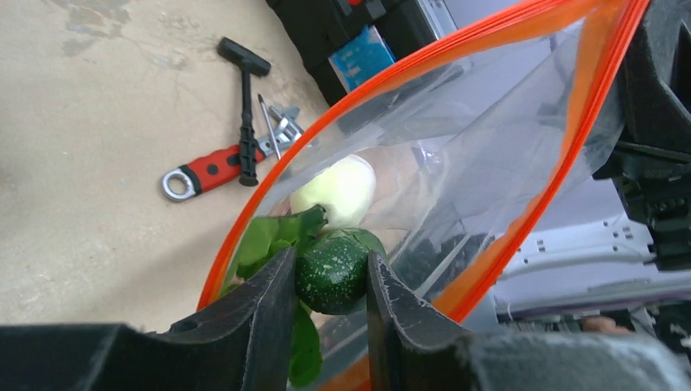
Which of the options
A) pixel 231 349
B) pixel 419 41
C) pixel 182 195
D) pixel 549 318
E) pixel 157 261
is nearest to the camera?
pixel 231 349

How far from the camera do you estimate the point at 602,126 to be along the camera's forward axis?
15.4cm

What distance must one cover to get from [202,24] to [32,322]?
0.371 m

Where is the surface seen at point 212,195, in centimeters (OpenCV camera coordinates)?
(-14.8, -0.1, 37.8)

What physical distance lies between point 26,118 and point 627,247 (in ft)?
2.129

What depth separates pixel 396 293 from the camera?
9.6 cm

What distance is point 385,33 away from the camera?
0.491 m

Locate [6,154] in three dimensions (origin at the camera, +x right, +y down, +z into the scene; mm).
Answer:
(-257, -32, 261)

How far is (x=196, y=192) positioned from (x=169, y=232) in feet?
0.157

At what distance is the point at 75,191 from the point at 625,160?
1.359 ft

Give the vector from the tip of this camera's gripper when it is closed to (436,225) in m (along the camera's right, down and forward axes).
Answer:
(0.050, -0.010, 0.027)

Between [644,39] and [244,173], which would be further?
[244,173]

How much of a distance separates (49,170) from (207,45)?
0.804ft

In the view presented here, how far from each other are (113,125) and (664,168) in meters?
0.436

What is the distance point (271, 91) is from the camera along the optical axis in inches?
19.80

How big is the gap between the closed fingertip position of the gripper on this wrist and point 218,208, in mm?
268

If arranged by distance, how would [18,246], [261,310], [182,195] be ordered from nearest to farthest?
[261,310], [18,246], [182,195]

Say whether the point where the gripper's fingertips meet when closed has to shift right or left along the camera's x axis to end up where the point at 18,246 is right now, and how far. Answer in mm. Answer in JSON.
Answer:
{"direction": "left", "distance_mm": 230}

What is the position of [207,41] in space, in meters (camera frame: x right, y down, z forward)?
(-0.181, -0.198, 0.444)

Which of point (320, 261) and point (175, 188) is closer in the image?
point (320, 261)

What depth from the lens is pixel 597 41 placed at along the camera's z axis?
11.3 cm

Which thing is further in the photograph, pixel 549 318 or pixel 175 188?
pixel 549 318

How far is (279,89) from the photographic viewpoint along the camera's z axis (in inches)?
20.44

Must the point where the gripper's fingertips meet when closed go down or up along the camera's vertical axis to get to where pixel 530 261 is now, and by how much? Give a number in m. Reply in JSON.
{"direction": "down", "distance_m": 0.066}

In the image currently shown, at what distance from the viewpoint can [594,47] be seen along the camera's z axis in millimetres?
115

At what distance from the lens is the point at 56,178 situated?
27.9 centimetres

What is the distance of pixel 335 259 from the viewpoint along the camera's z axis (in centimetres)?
12.6
